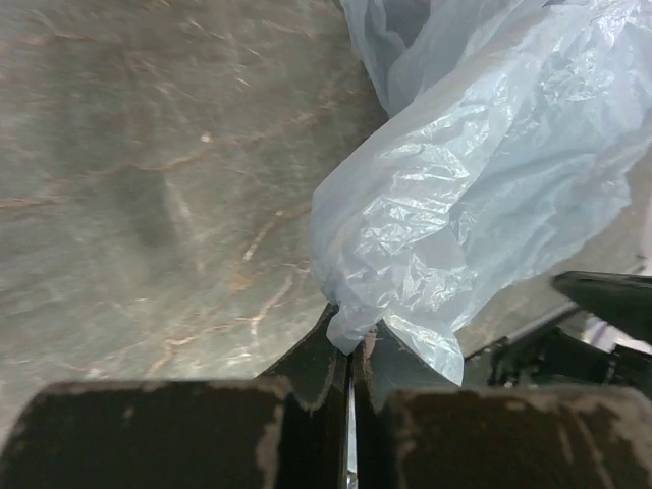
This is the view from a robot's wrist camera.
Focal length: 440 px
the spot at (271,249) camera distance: 25 centimetres.
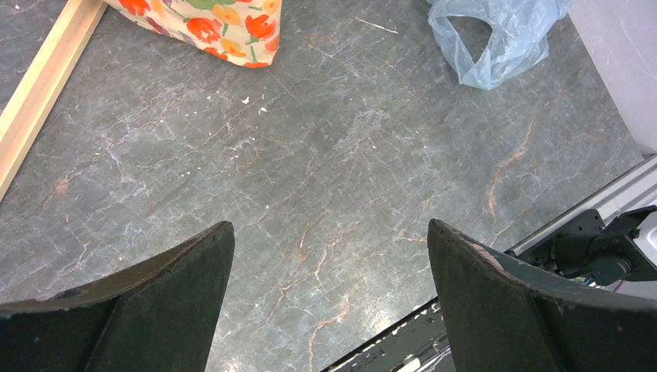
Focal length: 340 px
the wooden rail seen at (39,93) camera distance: 36 centimetres.
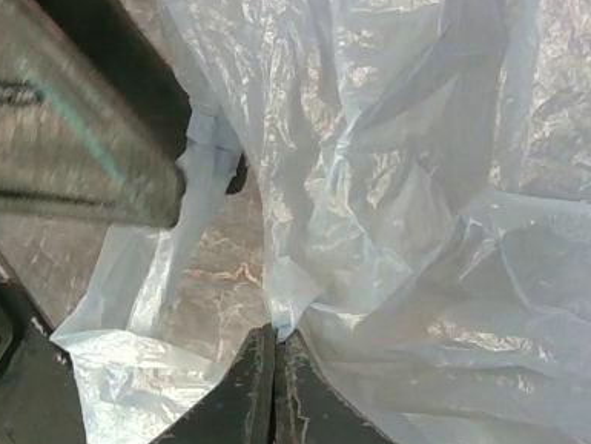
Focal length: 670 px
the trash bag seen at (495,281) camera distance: 24 centimetres.
